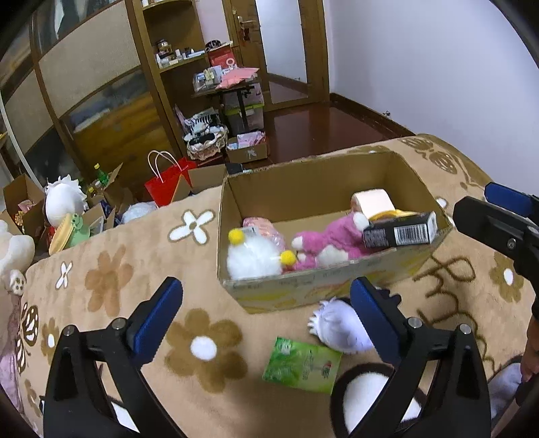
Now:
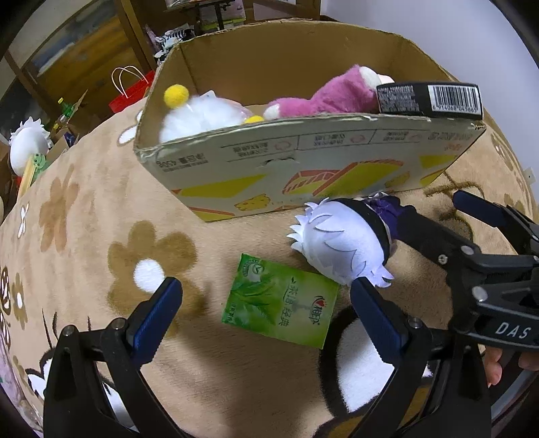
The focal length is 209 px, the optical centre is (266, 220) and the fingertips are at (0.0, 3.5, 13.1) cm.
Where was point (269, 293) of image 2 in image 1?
[295, 360]
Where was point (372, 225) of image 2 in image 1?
[360, 317]
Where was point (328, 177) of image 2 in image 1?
[334, 287]
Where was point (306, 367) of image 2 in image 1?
[319, 406]
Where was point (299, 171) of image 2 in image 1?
[315, 287]
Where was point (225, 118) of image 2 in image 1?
[269, 255]
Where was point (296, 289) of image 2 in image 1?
[312, 357]
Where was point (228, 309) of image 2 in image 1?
[268, 371]
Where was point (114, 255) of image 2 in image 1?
[171, 331]
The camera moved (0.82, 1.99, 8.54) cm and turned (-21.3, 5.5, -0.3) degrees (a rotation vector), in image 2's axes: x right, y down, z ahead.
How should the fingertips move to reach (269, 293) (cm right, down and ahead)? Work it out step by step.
Match in image 1: (295, 360)
Lens distortion: too large to triangulate
Estimated depth ≈ 13.3 cm
Right of the camera ≈ 0.2 cm
Down from the camera ≈ 4.9 cm
From the fingertips = (right, down, depth) − fingertips = (0.2, 4.9, 13.3) − (0.0, 3.5, 13.1) = (0.2, 1.4, 0.2) cm
Between the fingers? maybe
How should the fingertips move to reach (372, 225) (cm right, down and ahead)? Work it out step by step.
Match in image 1: (360, 317)
Lens distortion: too large to triangulate
Estimated depth ≈ 12.2 cm
Right of the camera ≈ 6.8 cm
Down from the camera ≈ 0.4 cm
From the fingertips = (right, down, depth) − fingertips = (6.8, 0.4, 12.2) − (0.0, 3.5, 13.1) = (6.8, -3.1, -0.9) cm
Between the fingers? no
